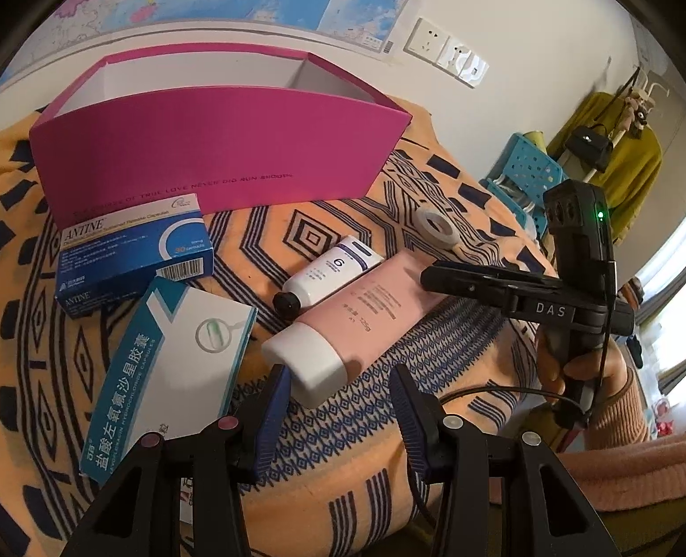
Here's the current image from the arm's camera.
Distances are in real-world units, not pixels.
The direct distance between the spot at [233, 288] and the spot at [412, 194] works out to 10.0 in.
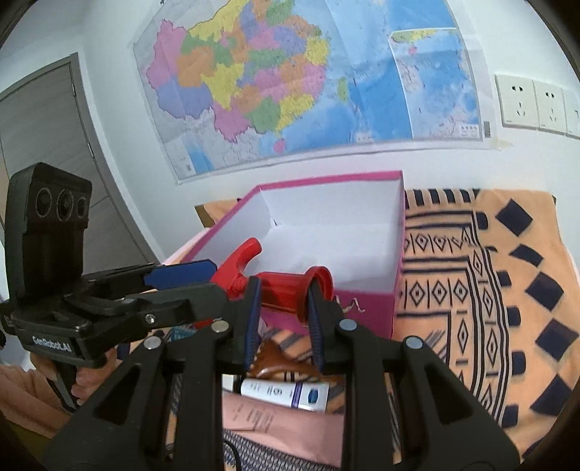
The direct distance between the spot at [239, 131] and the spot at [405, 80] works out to 15.1 in.
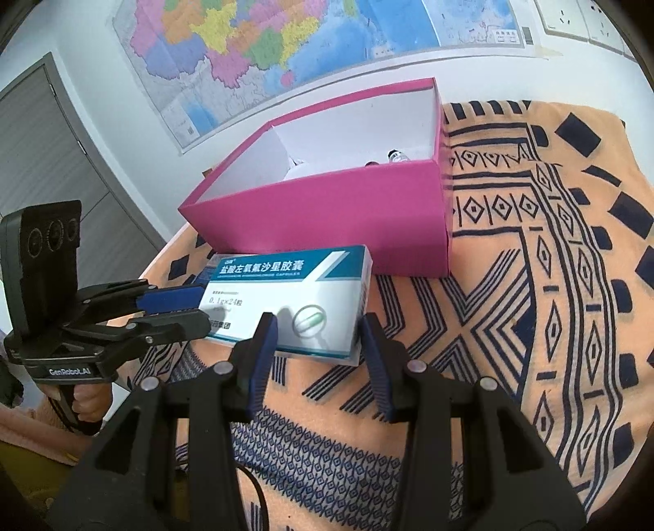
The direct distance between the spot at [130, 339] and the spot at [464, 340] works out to 8.1 in.
